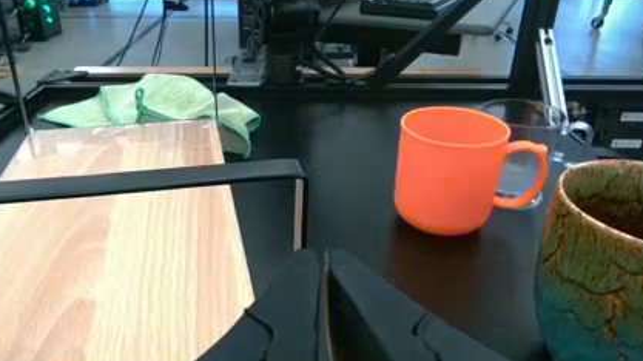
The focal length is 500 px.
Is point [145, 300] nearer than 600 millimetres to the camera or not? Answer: Yep
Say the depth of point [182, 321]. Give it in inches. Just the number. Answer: 10.7
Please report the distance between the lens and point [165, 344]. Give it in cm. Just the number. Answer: 25.6
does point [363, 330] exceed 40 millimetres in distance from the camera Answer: Yep
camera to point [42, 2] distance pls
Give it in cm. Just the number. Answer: 390.7
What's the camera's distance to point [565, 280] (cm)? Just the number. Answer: 28.1
